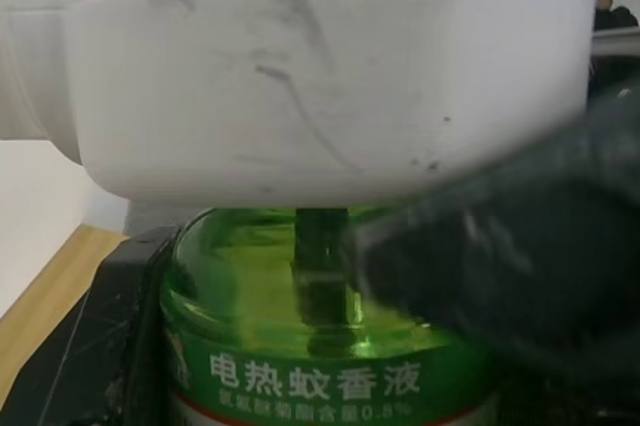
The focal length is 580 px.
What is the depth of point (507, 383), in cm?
6.7
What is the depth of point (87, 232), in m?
0.494
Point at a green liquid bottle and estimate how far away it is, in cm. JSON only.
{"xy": [333, 417], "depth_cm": 5.9}
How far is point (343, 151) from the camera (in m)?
0.050
